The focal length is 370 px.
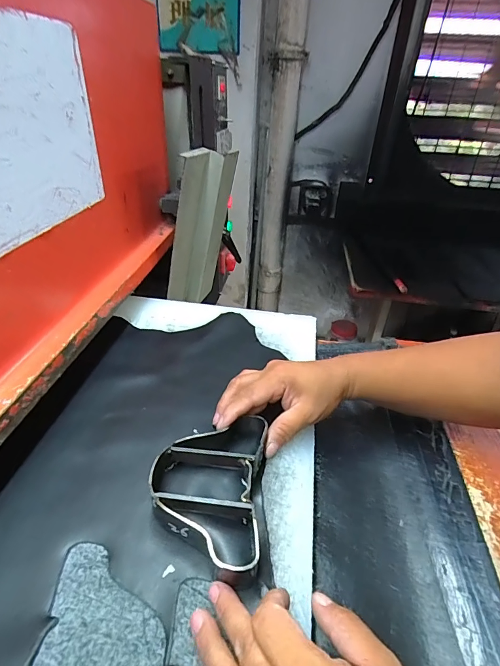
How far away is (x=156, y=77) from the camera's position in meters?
0.589

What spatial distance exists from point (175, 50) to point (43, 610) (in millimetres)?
1435

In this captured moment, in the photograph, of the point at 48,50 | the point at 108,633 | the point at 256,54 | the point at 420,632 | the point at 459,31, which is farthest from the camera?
the point at 459,31

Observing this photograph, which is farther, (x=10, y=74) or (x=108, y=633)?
(x=10, y=74)

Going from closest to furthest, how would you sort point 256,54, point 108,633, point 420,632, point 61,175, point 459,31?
point 108,633, point 420,632, point 61,175, point 256,54, point 459,31

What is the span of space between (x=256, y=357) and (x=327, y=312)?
1.662 metres

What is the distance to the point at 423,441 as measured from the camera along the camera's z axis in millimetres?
404

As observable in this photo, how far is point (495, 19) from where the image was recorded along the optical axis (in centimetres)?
142.4

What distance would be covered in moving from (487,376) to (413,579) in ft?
0.629

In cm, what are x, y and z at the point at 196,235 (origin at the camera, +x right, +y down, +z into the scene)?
(-9.3, -17.0, 64.6)

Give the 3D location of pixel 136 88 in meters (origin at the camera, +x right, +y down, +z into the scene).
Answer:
(-0.177, -0.381, 0.580)

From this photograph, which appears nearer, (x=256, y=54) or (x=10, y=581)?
(x=10, y=581)

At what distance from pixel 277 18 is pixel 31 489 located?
4.810ft

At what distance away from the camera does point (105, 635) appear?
24.2 centimetres

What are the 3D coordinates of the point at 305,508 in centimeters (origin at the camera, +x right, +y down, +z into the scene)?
(4.8, 15.2, 32.2)

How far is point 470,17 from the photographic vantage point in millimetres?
1444

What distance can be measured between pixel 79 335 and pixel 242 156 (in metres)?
1.254

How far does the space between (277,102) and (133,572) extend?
155.1 cm

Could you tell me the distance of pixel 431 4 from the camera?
1471 millimetres

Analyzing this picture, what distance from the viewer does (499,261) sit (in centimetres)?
167.7

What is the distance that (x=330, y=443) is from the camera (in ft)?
1.400

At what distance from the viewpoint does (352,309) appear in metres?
2.053
